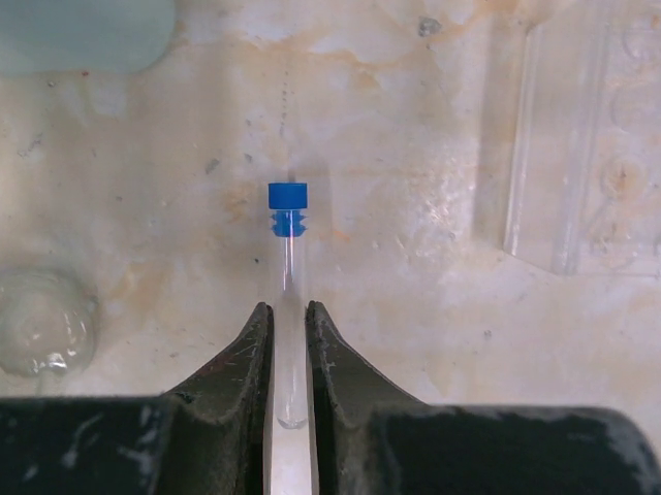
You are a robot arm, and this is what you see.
### From where this photo was taken, how far away is point [131, 179]?
Roughly 15.2 centimetres

### Point [231, 221] and point [408, 209]: distance?
Roughly 6.2 centimetres

### What's the length of the vector from point [53, 371] to point [405, 76]?
Roughly 16.7 centimetres

